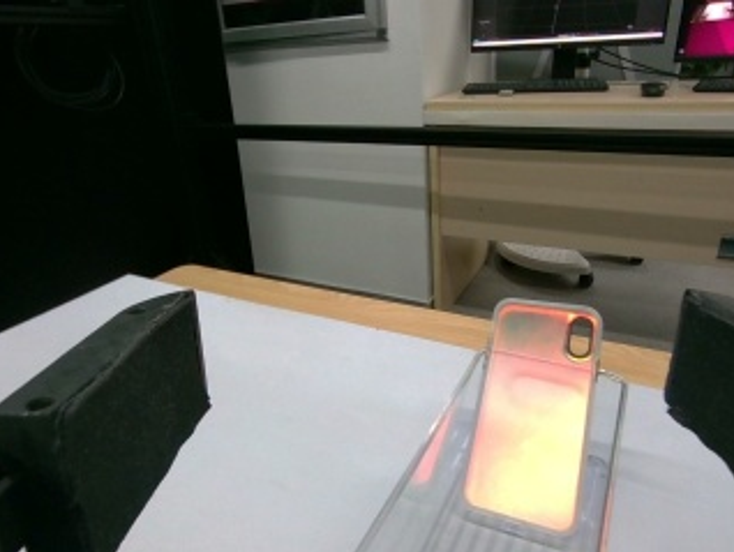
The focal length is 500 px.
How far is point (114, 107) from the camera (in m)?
1.497
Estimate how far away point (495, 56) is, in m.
2.077
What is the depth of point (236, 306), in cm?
61.1
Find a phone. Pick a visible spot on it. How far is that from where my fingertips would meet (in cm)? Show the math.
Where the fingertips would meet: at (430, 314), depth ≈ 11.2 cm
Phone: at (527, 463), depth ≈ 31.5 cm
Ahead = object depth - fingertip depth = 31.5 - 11.2 = 20.3 cm
Right of the fingertips ≈ 7.8 cm
Down from the fingertips ≈ 10.9 cm
Total distance = √(ahead² + right² + down²) = √(20.3² + 7.8² + 10.9²) = 24.3 cm
